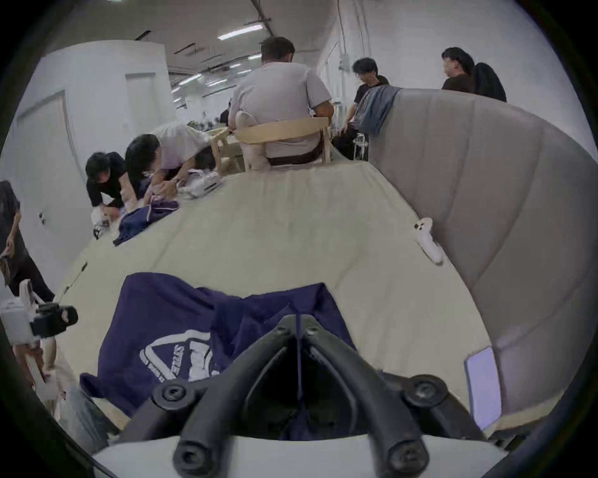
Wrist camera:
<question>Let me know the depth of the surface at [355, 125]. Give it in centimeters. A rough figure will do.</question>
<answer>The camera is 64 centimeters from the surface at [355, 125].</answer>
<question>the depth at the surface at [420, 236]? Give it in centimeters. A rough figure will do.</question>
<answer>Depth: 38 centimeters.</answer>
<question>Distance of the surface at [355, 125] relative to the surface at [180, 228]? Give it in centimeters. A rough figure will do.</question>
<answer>Estimated: 83 centimeters.</answer>
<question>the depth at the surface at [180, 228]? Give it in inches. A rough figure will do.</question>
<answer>The camera is 24 inches from the surface at [180, 228].</answer>
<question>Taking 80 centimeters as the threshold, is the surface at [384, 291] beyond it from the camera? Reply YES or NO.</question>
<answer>NO.</answer>
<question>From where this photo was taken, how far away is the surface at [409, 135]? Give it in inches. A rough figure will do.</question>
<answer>16 inches, roughly.</answer>
